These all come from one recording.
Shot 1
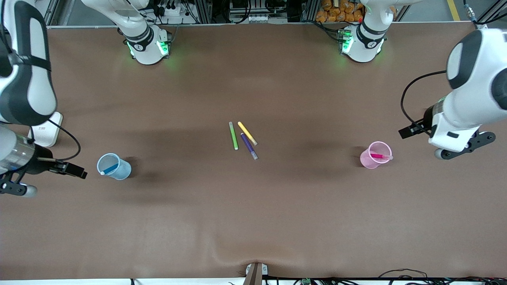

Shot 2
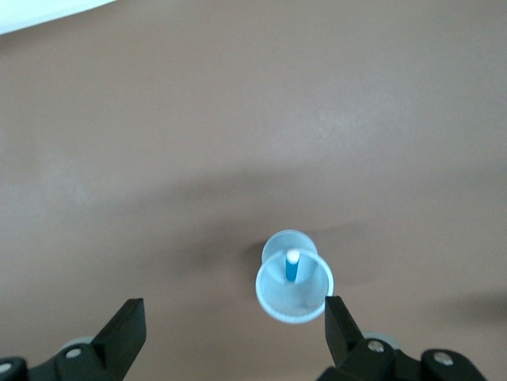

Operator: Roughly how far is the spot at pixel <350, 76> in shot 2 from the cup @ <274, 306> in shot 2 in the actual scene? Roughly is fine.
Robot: 320 millimeters
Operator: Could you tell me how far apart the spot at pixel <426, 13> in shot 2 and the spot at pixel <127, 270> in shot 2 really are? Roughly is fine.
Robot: 558 millimeters
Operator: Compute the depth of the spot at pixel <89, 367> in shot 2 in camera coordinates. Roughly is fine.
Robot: 95 millimeters
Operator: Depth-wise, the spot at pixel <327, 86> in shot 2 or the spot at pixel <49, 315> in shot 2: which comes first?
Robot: The spot at pixel <327, 86> in shot 2
